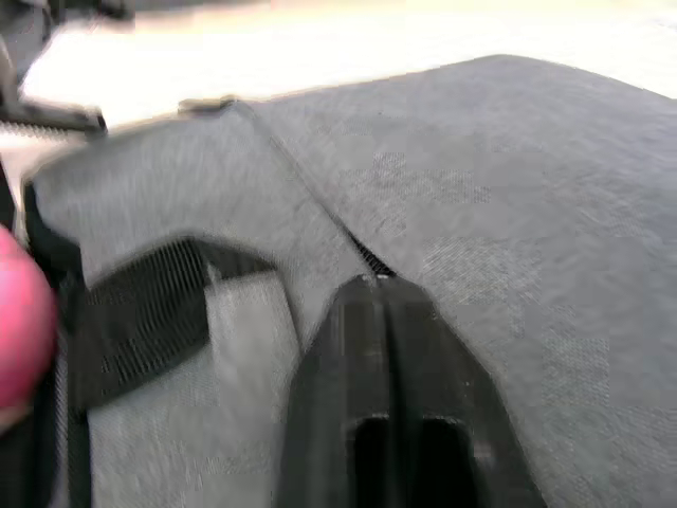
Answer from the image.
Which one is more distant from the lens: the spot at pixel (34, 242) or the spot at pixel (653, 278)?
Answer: the spot at pixel (34, 242)
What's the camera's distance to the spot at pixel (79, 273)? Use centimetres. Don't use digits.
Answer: thirteen centimetres
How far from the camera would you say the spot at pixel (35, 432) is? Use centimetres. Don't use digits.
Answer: eleven centimetres
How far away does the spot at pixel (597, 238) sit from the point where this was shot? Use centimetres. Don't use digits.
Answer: eleven centimetres
